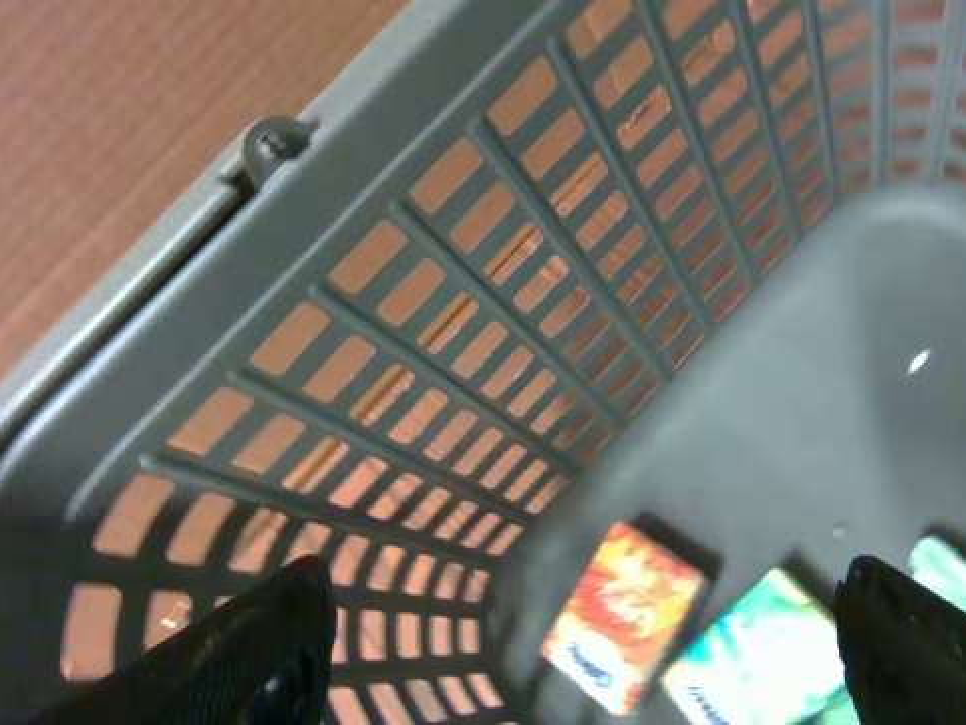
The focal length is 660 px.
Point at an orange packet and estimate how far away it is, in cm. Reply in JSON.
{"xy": [636, 593], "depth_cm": 30.9}
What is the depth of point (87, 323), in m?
0.174
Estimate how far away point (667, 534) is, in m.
0.344
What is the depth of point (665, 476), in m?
0.355
